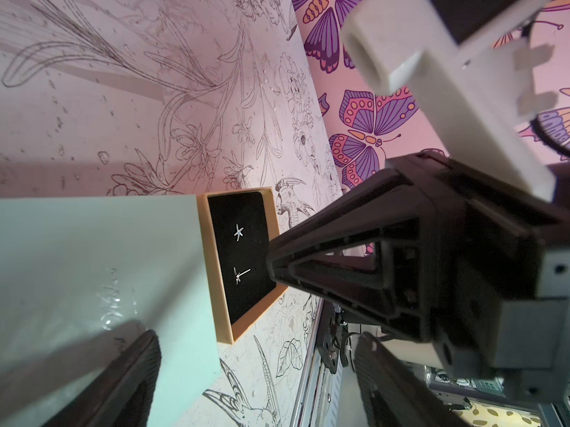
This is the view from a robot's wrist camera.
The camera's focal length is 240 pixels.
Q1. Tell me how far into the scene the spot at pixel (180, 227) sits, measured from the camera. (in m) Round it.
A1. Around 0.11 m.

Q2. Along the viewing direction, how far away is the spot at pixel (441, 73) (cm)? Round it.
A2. Around 9 cm.

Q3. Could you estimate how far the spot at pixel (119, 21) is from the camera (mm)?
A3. Around 134 mm.

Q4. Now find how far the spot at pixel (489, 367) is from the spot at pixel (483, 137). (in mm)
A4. Around 77 mm.

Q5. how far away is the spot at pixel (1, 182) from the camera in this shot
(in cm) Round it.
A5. Around 8 cm.

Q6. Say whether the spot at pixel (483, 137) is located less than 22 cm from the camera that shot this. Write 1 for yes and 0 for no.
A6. 1

